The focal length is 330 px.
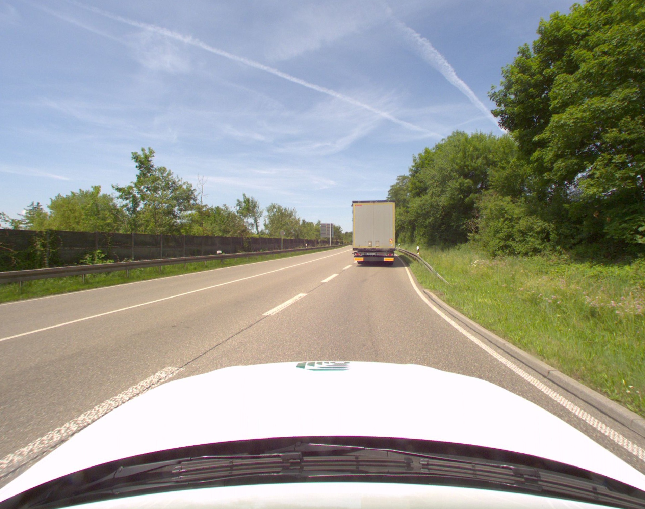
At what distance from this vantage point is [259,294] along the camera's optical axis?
32.0 feet

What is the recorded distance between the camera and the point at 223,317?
6.68 metres

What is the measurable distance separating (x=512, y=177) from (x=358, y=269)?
53.8 ft

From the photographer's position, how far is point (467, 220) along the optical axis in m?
28.6

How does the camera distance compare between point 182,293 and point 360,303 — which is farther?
point 182,293

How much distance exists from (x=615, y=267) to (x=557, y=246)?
5.11 meters

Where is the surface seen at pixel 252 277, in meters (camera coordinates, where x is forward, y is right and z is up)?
(14.73, -3.18, -1.00)

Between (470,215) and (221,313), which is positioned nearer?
(221,313)

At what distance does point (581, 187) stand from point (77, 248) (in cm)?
1926

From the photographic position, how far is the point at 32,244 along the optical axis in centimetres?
1113

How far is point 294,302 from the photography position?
8.30 m

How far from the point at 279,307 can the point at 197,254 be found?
49.5ft

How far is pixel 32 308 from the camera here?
26.5 feet

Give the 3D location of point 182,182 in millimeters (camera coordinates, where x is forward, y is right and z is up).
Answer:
(22851, -9925, 5086)

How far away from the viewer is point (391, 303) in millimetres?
8358

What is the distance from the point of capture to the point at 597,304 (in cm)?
611

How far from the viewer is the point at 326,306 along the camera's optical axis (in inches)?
309

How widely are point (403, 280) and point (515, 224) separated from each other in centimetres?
1089

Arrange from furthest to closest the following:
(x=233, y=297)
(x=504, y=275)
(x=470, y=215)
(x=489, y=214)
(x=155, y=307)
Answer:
(x=470, y=215) → (x=489, y=214) → (x=504, y=275) → (x=233, y=297) → (x=155, y=307)

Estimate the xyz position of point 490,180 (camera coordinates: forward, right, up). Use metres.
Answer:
(26.71, 13.72, 6.01)

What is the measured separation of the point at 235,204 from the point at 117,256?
3269cm

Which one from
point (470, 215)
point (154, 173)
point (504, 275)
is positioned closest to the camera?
point (504, 275)

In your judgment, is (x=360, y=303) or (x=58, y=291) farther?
(x=58, y=291)
